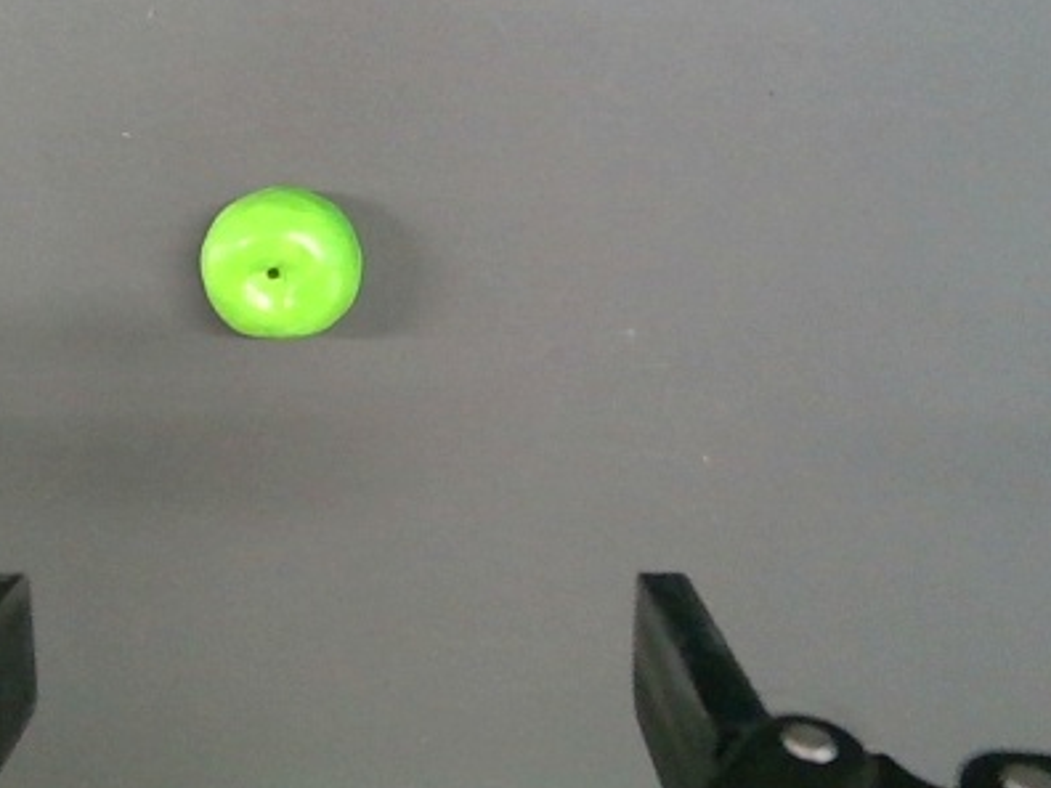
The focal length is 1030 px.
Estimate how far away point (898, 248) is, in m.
0.55
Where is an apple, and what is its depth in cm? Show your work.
Pixel: (282, 263)
Opposite edges: (200, 262), (364, 262)
Apparent span = 364 - 200 = 164 px
True span ~ 8.0 cm
Distance = focal length * true span / apparent span = 1030 * 8.0 / 164 = 50.2 cm
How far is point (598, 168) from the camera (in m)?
0.54
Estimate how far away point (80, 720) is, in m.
0.62
